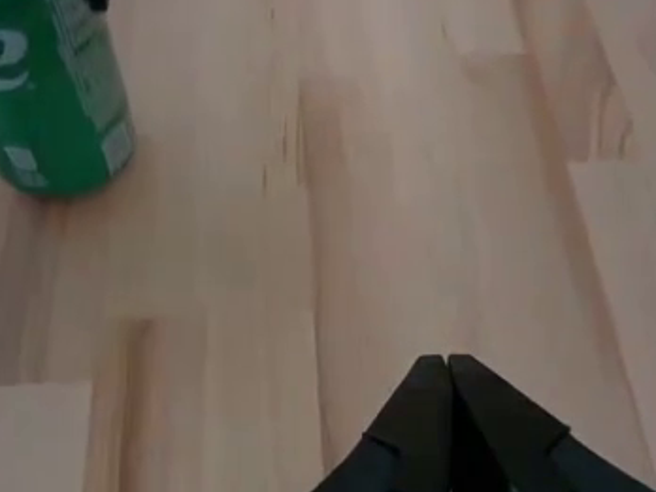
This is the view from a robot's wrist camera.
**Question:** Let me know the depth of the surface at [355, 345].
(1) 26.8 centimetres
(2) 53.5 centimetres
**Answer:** 1

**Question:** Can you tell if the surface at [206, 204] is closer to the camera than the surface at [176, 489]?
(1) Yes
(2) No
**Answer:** 2

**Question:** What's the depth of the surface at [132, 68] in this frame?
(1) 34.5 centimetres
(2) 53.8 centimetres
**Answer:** 1

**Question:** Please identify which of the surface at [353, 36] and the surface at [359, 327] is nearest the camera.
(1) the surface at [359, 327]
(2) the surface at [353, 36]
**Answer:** 1

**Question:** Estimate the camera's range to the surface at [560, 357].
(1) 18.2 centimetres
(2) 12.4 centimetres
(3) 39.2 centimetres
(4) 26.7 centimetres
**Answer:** 4

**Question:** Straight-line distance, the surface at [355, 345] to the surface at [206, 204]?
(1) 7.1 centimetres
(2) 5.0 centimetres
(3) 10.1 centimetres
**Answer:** 3

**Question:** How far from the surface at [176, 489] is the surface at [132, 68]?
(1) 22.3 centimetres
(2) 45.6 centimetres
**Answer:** 1

